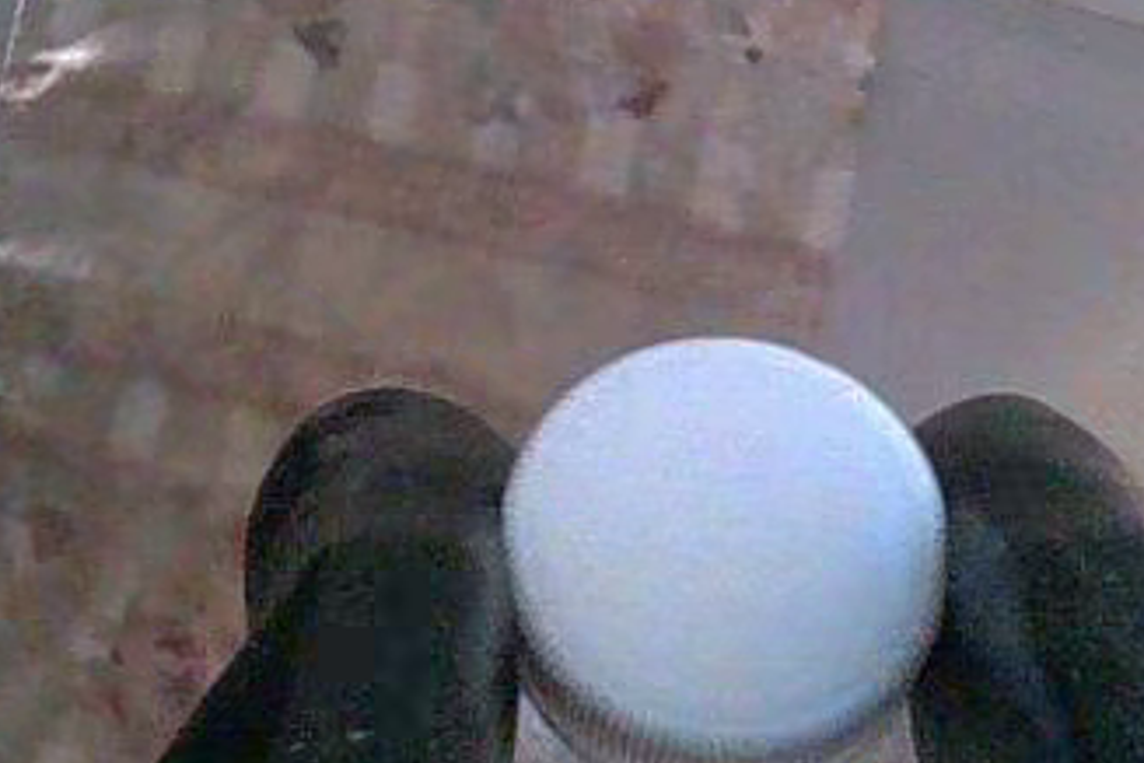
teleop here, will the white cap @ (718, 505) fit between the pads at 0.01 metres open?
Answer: No.
